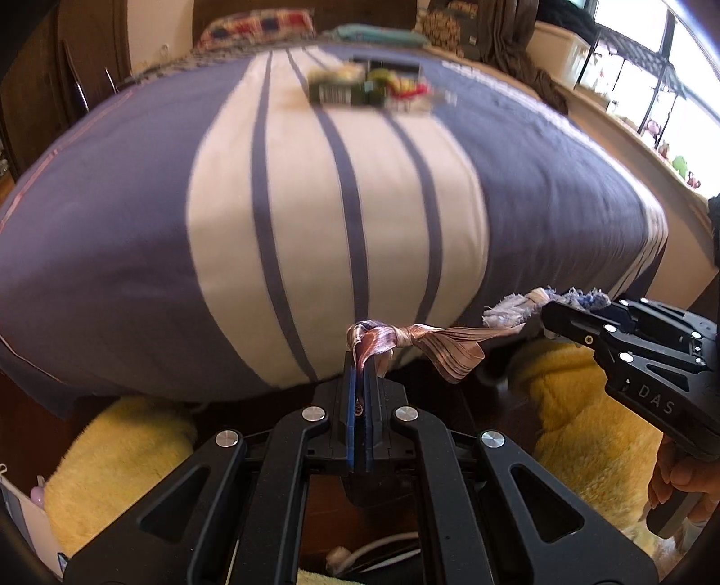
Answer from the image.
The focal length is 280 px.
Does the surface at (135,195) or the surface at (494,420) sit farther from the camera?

the surface at (494,420)

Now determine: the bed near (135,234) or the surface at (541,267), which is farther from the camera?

the surface at (541,267)

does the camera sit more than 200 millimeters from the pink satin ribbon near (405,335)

no

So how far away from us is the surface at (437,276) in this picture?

around 191 millimeters

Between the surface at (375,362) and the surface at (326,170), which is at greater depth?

the surface at (326,170)

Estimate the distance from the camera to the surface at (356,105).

around 219 millimeters

